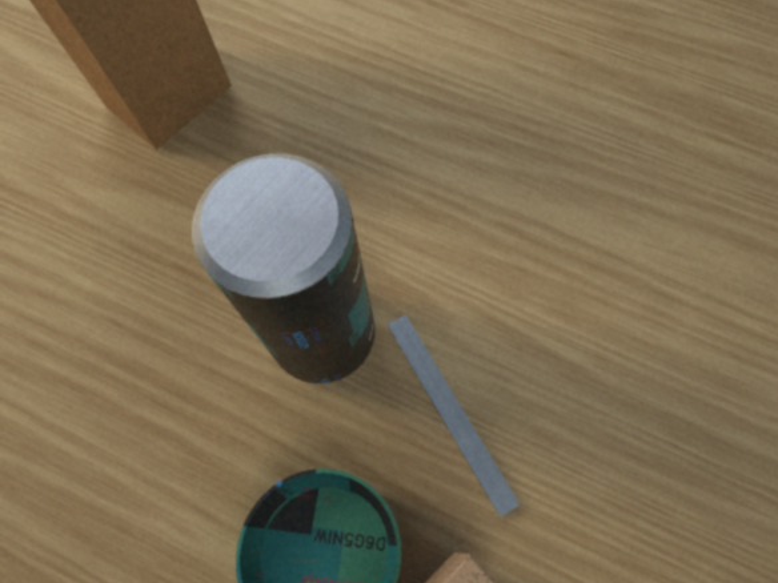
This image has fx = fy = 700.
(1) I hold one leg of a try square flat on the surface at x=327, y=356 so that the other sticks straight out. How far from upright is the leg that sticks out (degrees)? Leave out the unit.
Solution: 90
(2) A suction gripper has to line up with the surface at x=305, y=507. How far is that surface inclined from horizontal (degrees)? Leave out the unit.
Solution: 0
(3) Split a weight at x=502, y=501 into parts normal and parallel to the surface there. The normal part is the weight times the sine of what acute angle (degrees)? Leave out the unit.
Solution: 89
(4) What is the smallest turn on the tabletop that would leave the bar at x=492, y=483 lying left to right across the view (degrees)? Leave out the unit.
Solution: 61
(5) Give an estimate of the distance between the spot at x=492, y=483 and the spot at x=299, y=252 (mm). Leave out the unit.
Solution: 161
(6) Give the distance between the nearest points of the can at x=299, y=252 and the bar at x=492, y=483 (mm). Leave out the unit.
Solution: 6
